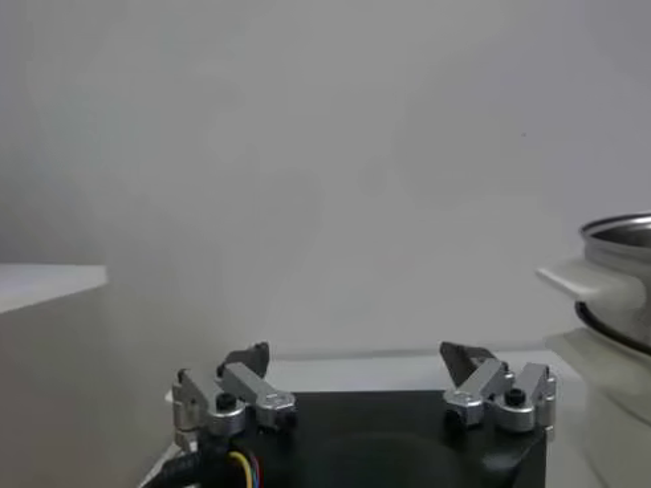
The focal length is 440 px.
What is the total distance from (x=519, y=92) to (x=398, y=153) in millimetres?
187

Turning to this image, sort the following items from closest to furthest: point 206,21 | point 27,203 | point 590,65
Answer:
point 590,65
point 206,21
point 27,203

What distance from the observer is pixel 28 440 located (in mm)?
824

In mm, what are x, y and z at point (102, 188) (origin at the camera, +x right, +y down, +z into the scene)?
(-362, -89, 712)

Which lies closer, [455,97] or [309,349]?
[455,97]

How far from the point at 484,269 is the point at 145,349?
0.582 meters

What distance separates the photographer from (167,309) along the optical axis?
738 mm

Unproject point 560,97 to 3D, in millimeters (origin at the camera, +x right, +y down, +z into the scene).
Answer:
(330, -205, 602)

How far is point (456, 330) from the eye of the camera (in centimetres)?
68.2

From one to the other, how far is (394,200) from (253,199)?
0.217 meters

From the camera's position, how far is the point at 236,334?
0.731m

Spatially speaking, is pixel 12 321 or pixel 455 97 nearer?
pixel 455 97

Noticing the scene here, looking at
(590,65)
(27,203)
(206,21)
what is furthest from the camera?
(27,203)

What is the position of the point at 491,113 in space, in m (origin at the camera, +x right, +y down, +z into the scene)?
(0.237, -0.186, 0.617)

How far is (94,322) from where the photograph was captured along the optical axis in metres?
0.760

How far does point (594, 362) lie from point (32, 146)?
0.822 metres

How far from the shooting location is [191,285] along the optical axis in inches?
28.51

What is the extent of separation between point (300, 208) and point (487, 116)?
30.5cm

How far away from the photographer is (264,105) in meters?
0.655

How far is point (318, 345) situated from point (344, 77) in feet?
1.370

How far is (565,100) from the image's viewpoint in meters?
0.602

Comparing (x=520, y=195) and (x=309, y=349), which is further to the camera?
(x=309, y=349)

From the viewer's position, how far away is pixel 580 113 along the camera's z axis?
0.603 metres
